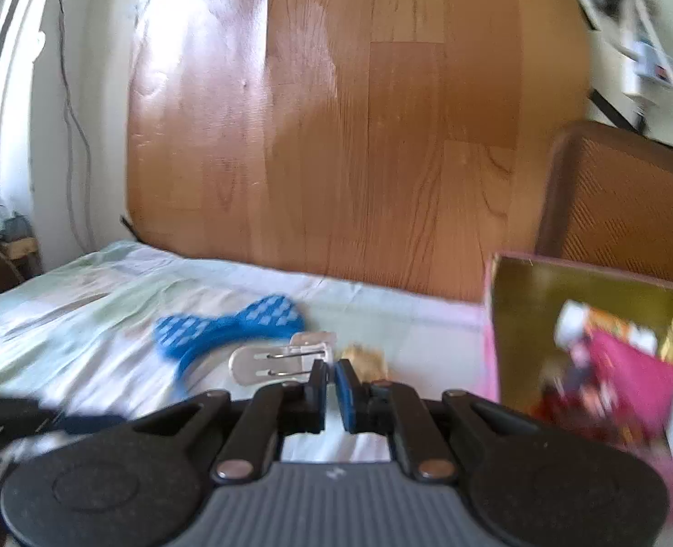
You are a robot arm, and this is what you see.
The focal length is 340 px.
Please report the distance between the lens and the gold charm located at column 363, row 360. Report lengths in centimeters. Roughly is fine.
25 centimeters
Relative to the camera, is point column 468, row 59 nearer than point column 609, row 415? Reply YES or NO.
NO
Which is farther out, the headband located at column 231, row 326 or point column 357, row 121?
Point column 357, row 121
what's the gap in depth from point column 294, row 396 to point column 153, row 127
Report lengths in centimeters. Roughly is fine.
42 centimeters
